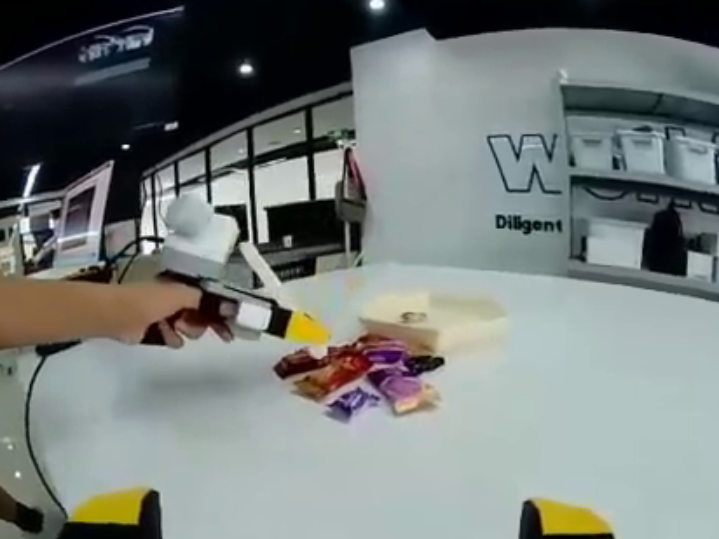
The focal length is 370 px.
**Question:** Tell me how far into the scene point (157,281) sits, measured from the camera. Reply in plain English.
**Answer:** The estimated depth of point (157,281) from the camera is 0.30 metres.

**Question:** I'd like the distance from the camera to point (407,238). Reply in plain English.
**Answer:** Point (407,238) sits 2.92 metres from the camera.

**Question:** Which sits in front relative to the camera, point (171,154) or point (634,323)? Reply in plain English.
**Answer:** Comparing how far point (171,154) and point (634,323) are from the camera, the nearer is point (634,323).

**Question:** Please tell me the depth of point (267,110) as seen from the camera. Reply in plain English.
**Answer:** From where the picture was taken, point (267,110) is about 4.01 metres away.

